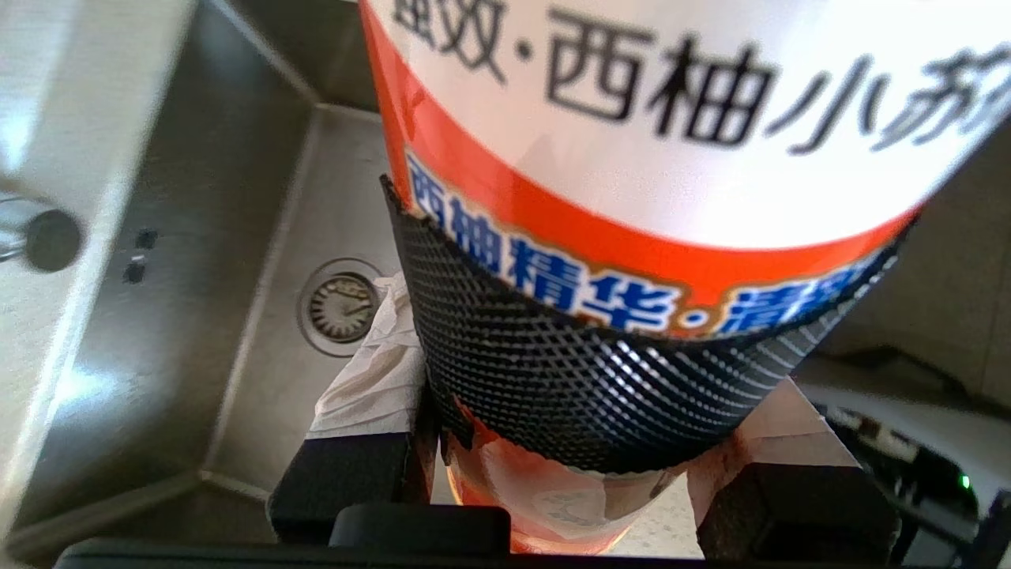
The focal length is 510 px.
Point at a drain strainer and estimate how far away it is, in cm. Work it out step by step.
Position in the image: (338, 301)
Edges: (319, 349), (356, 260)
Span in the image = sqrt((356 - 319)^2 + (349 - 260)^2) = 96 px
Actual span ≈ 11.5 cm
Depth = focal length * actual span / span in the image = 510 * 11.5 / 96 = 61.1 cm
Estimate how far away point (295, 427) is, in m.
0.597
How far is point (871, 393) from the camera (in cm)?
86.9
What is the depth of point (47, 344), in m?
0.412
